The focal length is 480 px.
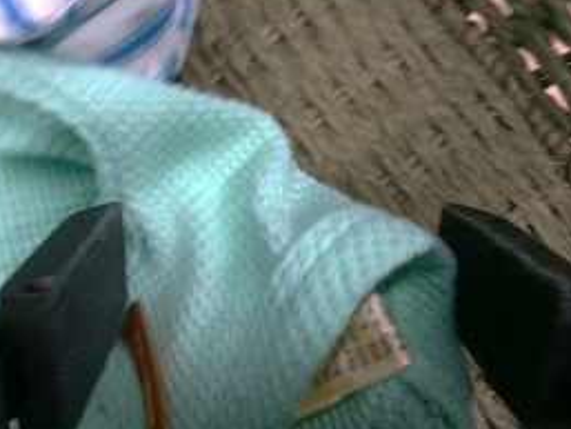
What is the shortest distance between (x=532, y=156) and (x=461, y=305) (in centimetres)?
6.6

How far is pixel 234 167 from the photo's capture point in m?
0.10

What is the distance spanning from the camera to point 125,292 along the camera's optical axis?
0.296 feet

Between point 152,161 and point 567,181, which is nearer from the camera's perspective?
point 152,161

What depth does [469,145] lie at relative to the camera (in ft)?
0.45

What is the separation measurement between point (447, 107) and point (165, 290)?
0.09 meters

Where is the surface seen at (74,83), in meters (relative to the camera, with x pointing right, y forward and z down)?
(-0.038, 0.084, -0.024)

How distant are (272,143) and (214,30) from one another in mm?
50

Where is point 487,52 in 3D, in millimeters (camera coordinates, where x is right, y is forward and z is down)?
(55, 136, -44)

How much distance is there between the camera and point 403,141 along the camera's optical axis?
0.13 metres

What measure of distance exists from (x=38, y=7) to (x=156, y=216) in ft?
0.15

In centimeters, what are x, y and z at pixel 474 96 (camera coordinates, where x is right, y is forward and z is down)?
(5.1, 13.7, -3.2)

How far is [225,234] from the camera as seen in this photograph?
9.3 centimetres

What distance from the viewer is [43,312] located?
0.204 feet

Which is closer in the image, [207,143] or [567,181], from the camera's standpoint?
[207,143]

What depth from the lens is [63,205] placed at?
0.303 feet

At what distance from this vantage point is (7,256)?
8.8 cm

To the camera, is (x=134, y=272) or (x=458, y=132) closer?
(x=134, y=272)

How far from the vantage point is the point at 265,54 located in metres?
0.13

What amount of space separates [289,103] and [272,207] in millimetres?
47
